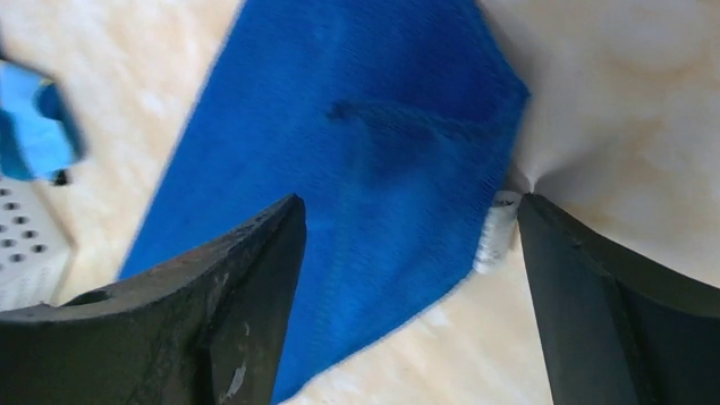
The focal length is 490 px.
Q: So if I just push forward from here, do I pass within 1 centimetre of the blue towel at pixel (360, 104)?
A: No.
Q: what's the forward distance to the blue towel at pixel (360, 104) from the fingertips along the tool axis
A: Still 3.7 centimetres.
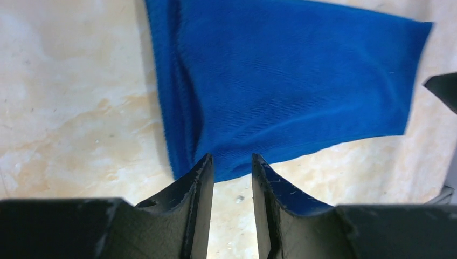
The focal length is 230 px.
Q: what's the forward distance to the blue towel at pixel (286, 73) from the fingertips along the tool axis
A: Still 9.6 centimetres.
